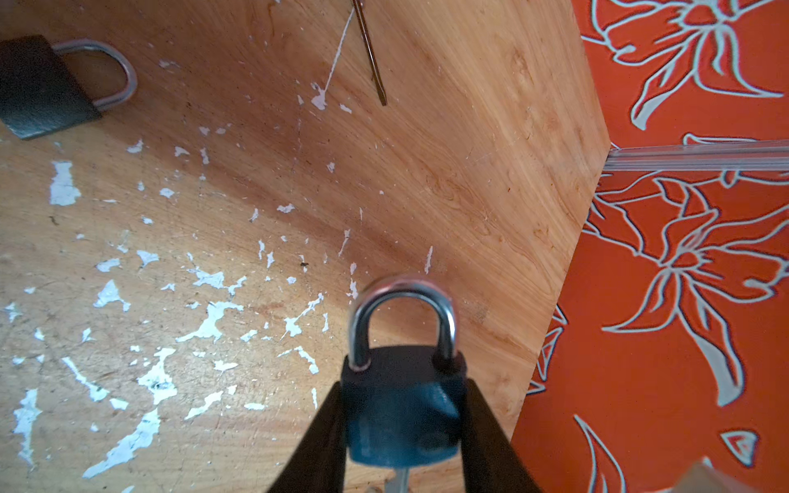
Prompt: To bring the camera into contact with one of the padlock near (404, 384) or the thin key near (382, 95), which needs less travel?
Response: the padlock

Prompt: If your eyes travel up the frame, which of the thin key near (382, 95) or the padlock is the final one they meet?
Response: the thin key

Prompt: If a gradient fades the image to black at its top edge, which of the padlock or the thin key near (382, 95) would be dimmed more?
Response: the thin key

